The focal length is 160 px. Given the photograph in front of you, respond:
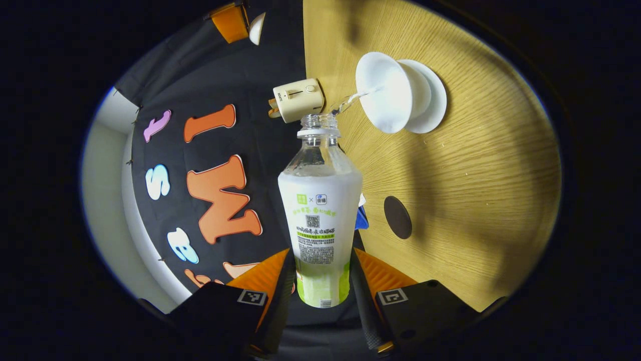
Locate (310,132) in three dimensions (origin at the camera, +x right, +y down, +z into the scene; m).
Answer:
(-0.007, -0.039, 0.105)

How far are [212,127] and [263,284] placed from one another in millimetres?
680

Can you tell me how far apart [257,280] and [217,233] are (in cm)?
68.6

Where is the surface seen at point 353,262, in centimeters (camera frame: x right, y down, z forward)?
(2.8, 7.6, 11.7)

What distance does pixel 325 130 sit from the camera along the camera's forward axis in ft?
0.344

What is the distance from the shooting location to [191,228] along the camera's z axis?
0.564 metres

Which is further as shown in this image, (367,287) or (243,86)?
(243,86)

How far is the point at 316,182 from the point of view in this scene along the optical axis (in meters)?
0.090

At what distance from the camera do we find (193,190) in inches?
22.01

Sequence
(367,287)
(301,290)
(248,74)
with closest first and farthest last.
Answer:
(367,287) < (301,290) < (248,74)

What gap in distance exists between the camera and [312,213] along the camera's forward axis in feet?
0.313

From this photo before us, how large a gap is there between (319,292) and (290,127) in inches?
23.21

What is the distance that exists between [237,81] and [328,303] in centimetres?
75.9

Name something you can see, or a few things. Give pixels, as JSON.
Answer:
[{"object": "water bottle", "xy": [320, 220]}, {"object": "teacup", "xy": [383, 93]}, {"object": "bench", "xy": [475, 190]}, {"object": "dark round coaster", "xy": [397, 223]}]

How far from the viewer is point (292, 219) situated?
0.105 metres

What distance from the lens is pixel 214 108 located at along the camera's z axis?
0.482 metres

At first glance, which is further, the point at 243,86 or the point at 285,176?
the point at 243,86

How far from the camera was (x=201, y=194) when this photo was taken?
22.40 inches
